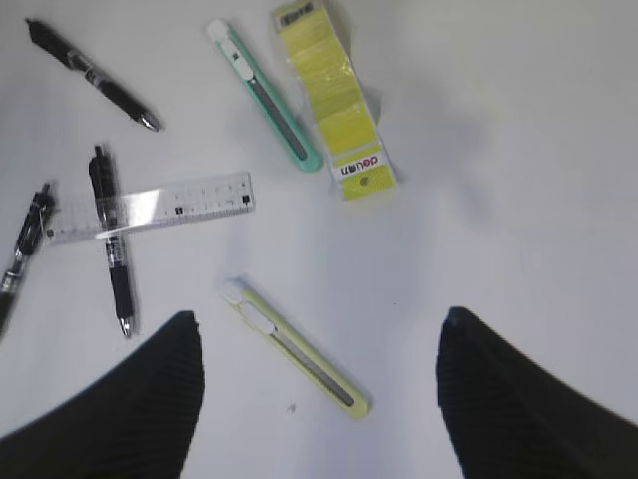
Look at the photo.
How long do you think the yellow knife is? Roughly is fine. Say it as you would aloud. thirteen centimetres
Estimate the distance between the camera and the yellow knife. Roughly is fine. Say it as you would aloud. thirty-three centimetres
